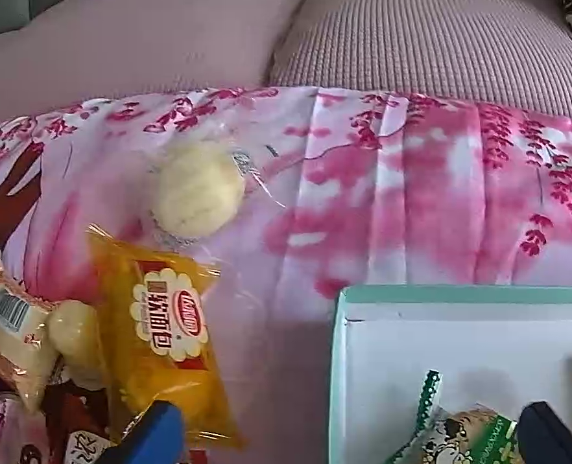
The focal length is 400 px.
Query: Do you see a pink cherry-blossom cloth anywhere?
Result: yep
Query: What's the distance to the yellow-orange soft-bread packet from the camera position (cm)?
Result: Depth: 14.8 cm.
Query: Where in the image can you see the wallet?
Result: This photo doesn't show any wallet.
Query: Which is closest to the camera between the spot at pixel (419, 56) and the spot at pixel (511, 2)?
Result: It's the spot at pixel (419, 56).
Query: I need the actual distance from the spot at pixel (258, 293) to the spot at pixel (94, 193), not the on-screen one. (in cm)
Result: It's about 14.7 cm.
